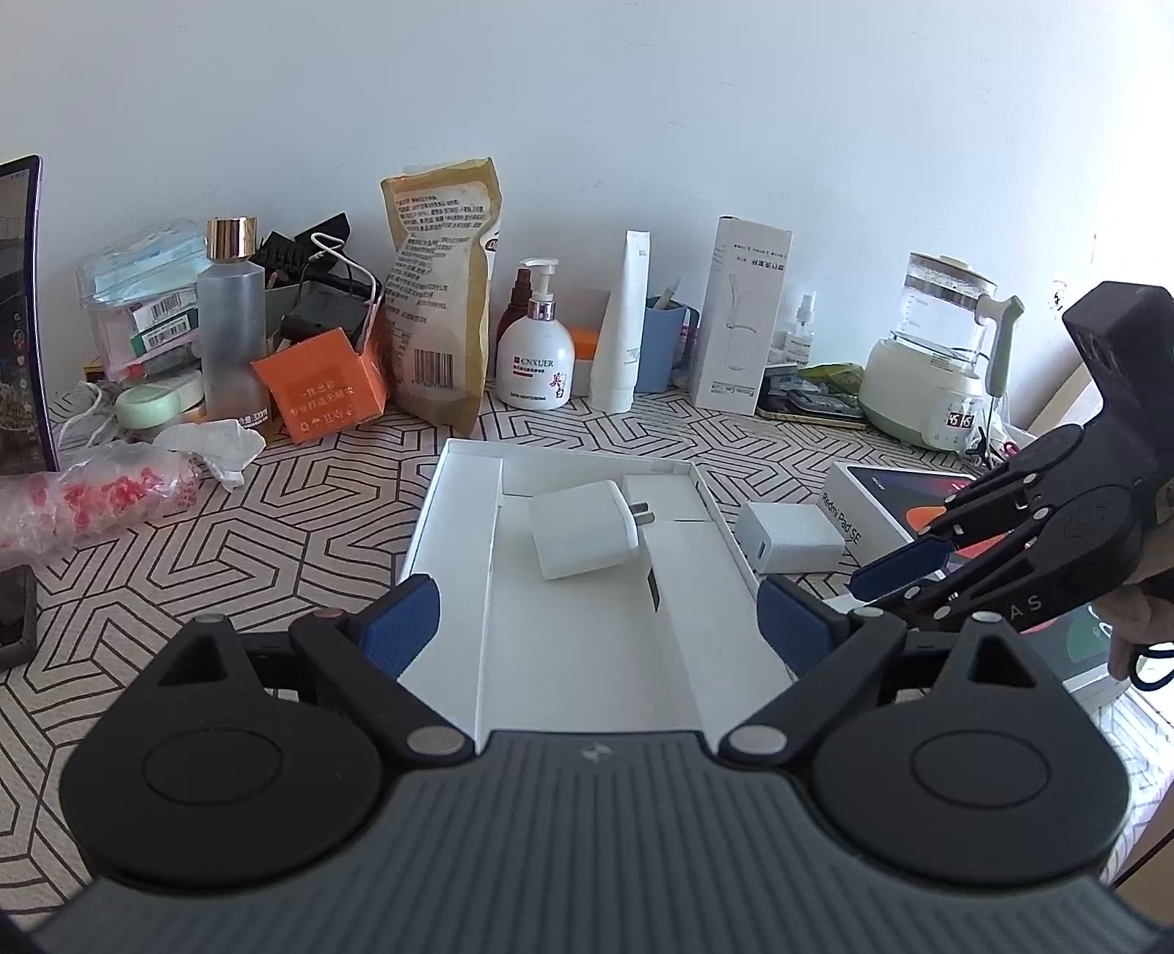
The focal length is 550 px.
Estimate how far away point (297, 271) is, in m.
0.464
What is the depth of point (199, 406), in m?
0.364
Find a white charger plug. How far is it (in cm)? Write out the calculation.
Pixel: (583, 529)
Edge pixels: (534, 540), (651, 512)
Size in the image = sqrt((651 - 534)**2 + (540 - 512)**2) = 120 px
Real size ~ 7.0 cm
Distance = focal length * real size / size in the image = 550 * 7.0 / 120 = 32.1 cm
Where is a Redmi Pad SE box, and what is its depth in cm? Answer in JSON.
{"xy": [891, 503], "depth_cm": 35.9}
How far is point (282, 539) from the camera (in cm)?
29.2
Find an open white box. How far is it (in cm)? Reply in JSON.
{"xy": [455, 514], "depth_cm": 29.4}
